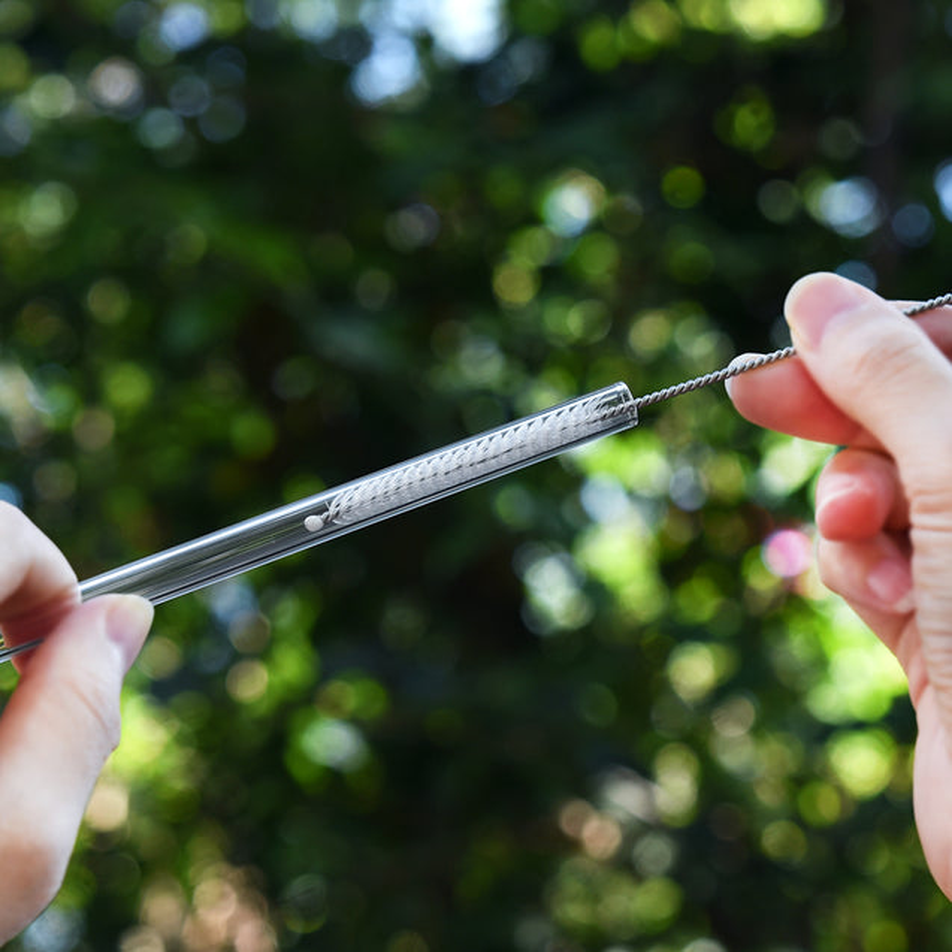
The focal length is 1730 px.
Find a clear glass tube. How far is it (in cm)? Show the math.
Pixel: (372, 496)
Opposite edges: (0, 658), (632, 402)
Span in the image = √((632 − 0)² + (658 − 402)²) = 682 px
Physical span ≈ 13.0 cm
Depth = focal length × physical span ÷ span in the image = 1730 × 13.0 ÷ 682 = 33.0 cm
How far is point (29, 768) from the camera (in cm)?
28.3
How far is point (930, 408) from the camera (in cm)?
32.2
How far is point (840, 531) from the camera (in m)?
0.35
